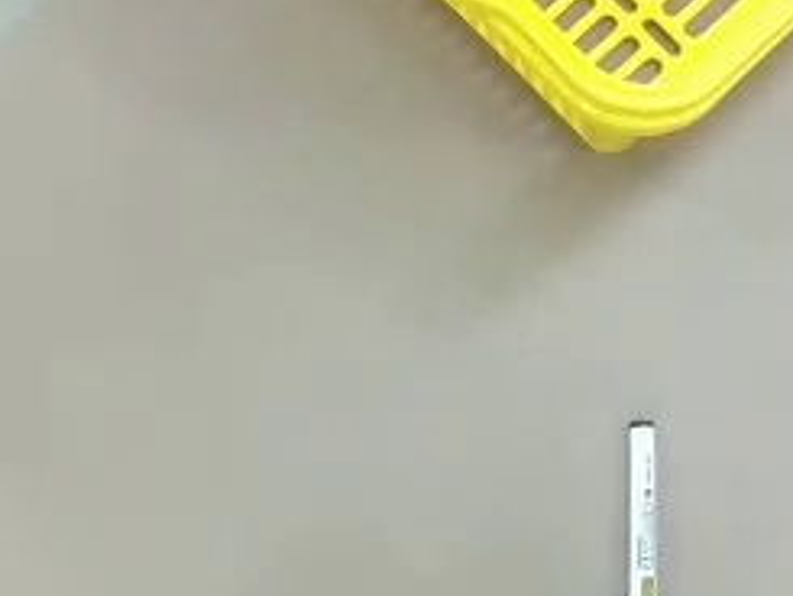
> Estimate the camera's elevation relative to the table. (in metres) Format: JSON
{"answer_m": 0.499}
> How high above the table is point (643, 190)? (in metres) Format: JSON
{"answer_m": 0.000}
